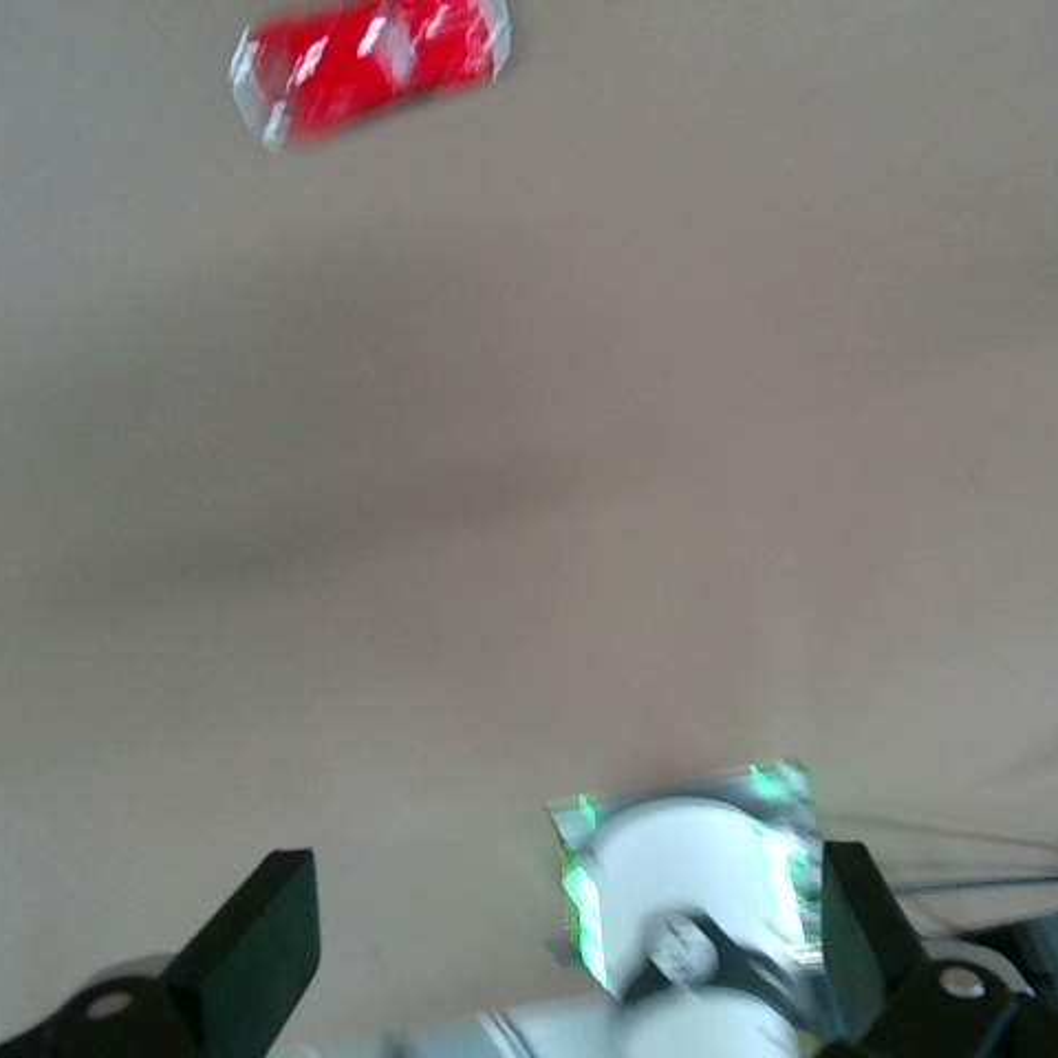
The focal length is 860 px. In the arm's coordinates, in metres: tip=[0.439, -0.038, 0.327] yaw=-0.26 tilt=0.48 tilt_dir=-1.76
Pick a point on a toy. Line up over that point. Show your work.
Toy: pixel (373, 67)
Where the gripper would land: (581, 315)
Error right in the picture ≈ -0.086 m
Error up in the picture ≈ 0.117 m
Picture right, in the arm's axes = (cos(yaw), sin(yaw)) = (cos(-0.26), sin(-0.26)) = (0.966, -0.257)
Picture up, in the arm's axes = (-sin(yaw), cos(yaw)) = (0.257, 0.966)
Move = error right * picture right + error up * picture up = -0.086 * (0.966, -0.257) + 0.117 * (0.257, 0.966) = (-0.053, 0.135) m
Target = tip + move = (0.439, -0.038) + (-0.053, 0.135) = (0.386, 0.097) m
Length of the move = sqrt((-0.053)^2 + 0.135^2) = 0.145 m
Lined up to begin with (within 0.02 m)? 0.145 >= 0.02, so no
